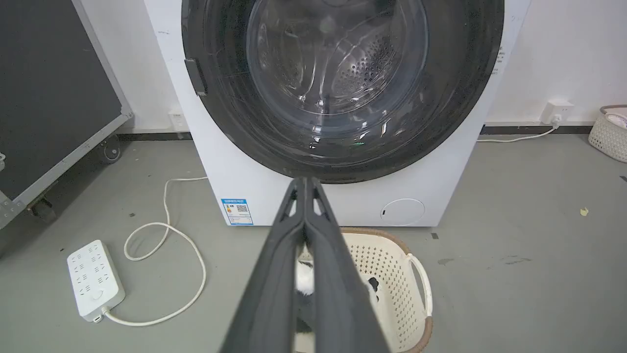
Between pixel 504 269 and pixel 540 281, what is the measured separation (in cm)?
8.1

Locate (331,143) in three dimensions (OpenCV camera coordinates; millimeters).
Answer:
(40, -57, 493)

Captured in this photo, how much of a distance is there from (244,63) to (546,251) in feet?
2.916

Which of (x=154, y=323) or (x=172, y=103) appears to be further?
(x=172, y=103)

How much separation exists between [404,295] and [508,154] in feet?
2.824

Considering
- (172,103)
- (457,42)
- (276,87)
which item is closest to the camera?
(457,42)

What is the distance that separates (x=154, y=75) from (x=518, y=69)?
1.489m

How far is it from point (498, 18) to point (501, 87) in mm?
812

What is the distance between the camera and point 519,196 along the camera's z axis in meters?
0.781

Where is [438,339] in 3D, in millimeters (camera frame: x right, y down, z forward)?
(264, 351, 487)

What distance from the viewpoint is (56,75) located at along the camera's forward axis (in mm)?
763

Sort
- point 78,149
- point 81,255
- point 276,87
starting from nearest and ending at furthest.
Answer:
1. point 276,87
2. point 81,255
3. point 78,149

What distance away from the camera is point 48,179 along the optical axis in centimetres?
74.3

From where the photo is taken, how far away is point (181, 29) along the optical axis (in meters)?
0.362

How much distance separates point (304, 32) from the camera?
1.383 feet

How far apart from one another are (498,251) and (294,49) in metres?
0.725

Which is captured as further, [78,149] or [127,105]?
[127,105]

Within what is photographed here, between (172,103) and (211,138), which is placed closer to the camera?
(211,138)

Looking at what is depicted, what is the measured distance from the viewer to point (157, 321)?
53.6cm

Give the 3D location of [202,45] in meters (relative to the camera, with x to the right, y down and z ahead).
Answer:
(-0.177, -0.203, 0.380)

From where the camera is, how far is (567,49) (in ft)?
2.748

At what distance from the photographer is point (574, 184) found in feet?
2.637

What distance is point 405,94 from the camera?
44.9 centimetres
